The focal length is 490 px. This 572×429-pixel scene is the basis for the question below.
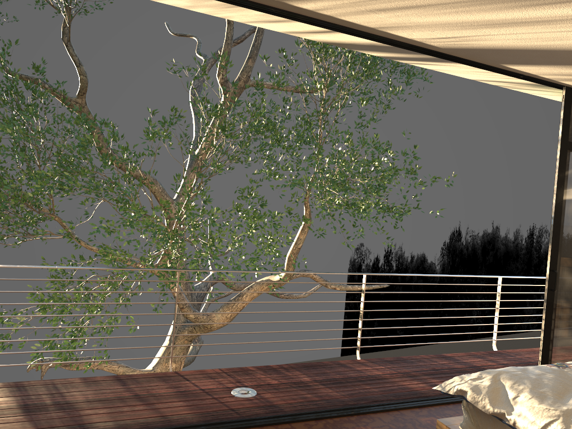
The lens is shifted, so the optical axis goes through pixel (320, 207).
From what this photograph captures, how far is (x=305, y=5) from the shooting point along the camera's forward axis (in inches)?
108

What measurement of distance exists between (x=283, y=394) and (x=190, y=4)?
2.72 m

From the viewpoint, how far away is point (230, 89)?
1116cm

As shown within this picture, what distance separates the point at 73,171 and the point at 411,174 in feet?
15.6

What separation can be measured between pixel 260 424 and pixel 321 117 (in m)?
5.75

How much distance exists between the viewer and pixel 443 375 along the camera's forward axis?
419 centimetres

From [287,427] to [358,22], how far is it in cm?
247

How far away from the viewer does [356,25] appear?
3031 millimetres

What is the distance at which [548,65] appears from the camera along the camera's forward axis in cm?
328

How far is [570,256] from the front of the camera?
408 centimetres

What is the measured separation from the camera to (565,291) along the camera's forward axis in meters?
4.08

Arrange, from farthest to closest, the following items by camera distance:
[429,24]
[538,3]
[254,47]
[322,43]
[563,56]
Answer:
[254,47] > [322,43] > [563,56] > [429,24] > [538,3]

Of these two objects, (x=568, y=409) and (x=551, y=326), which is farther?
(x=551, y=326)

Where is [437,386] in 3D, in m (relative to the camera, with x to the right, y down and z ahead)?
(0.63, 0.97, 2.65)

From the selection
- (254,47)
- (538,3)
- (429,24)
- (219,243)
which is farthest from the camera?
(254,47)

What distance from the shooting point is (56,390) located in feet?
10.5

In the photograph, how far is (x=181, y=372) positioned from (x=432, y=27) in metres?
2.96

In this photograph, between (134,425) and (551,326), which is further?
(551,326)

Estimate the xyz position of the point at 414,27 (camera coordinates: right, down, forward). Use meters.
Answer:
(0.54, -1.03, 2.84)

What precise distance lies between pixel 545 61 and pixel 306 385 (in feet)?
9.17

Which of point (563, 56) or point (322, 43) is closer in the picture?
point (563, 56)

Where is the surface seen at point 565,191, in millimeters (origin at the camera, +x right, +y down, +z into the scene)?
(1996, -124, 4022)

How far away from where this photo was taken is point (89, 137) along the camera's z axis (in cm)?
586
